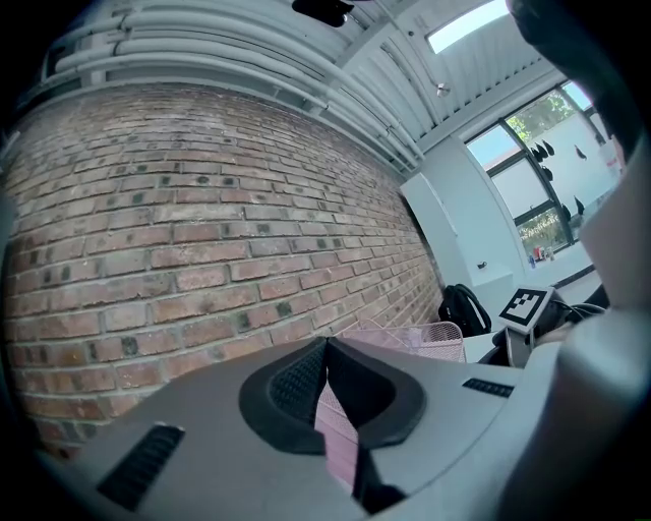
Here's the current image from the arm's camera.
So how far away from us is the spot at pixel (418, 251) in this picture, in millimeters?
1189 millimeters
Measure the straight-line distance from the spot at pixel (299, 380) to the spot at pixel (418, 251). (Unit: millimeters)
1395 millimeters
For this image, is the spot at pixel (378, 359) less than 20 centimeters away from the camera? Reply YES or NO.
YES
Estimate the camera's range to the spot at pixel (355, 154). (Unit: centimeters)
120 centimeters
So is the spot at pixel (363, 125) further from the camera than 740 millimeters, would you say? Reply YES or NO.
YES
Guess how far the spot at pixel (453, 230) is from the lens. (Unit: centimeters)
111 centimeters
